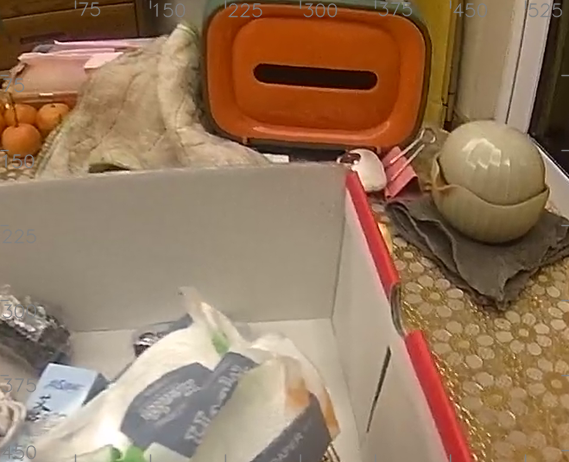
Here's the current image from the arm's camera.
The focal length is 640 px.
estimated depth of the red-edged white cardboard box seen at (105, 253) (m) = 0.345
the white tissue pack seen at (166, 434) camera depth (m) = 0.196
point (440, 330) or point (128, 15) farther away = point (128, 15)
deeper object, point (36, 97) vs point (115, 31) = point (115, 31)
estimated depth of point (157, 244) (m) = 0.348
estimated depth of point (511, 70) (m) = 1.515
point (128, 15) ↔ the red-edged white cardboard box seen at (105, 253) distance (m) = 1.376
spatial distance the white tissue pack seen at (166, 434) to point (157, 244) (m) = 0.166
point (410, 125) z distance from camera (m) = 0.535
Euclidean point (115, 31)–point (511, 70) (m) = 1.003
